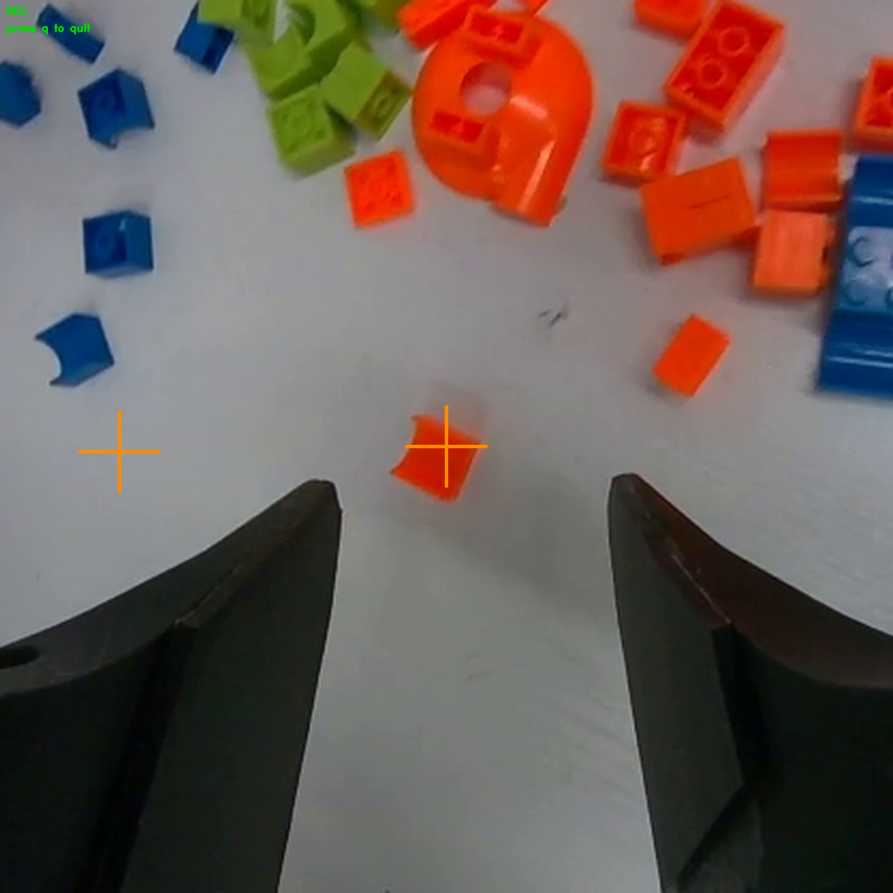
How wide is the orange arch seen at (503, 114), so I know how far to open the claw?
4.4 cm
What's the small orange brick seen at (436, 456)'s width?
1.6 cm
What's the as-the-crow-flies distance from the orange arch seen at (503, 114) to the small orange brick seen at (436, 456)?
8.2 cm
